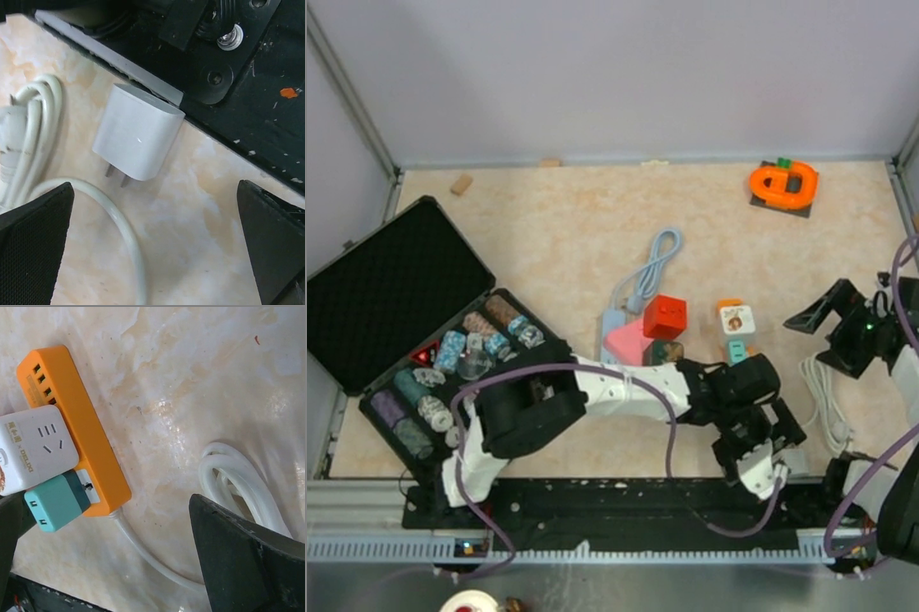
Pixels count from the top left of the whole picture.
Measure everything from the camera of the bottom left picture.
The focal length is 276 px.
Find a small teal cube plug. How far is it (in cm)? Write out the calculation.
Location: (57, 501)
Endpoints: (33, 515), (84, 486)
Size in the image = √((84 − 33)² + (515 − 486)²) = 59 px
True size ≈ 5.1 cm
Depth = focal length × true size ÷ size in the image = 276 × 5.1 ÷ 59 = 23.9 cm
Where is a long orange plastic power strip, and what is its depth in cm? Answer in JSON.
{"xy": [80, 428], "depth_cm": 23.8}
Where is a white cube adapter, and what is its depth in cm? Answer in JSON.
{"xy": [28, 450], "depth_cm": 20.4}
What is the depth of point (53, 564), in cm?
45.2
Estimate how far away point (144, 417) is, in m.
0.220
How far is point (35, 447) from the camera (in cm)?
20.8
